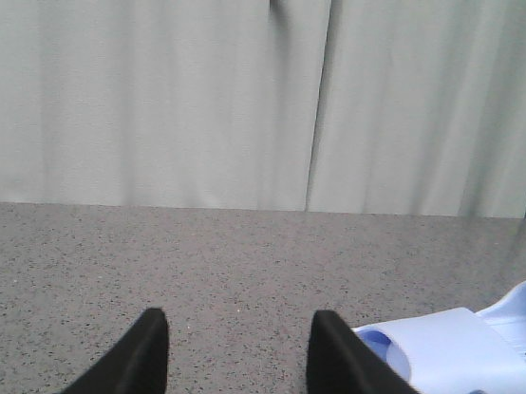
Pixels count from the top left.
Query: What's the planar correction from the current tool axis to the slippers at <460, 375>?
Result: The lateral and vertical move bringing the gripper in line with the slippers at <460, 375> is 0.139 metres right and 0.130 metres down.
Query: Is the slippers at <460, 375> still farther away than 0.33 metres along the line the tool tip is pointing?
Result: no
